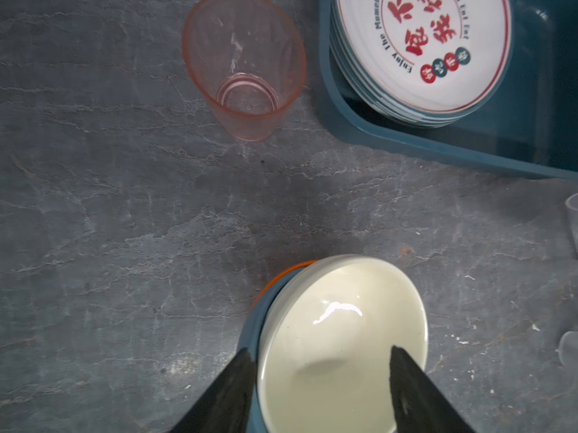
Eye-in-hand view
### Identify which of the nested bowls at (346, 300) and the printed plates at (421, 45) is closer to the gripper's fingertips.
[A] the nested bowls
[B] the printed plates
A

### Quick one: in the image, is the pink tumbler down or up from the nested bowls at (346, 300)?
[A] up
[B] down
A

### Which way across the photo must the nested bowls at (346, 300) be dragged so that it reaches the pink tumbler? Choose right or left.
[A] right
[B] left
B

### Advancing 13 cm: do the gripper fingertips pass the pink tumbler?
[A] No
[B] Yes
A

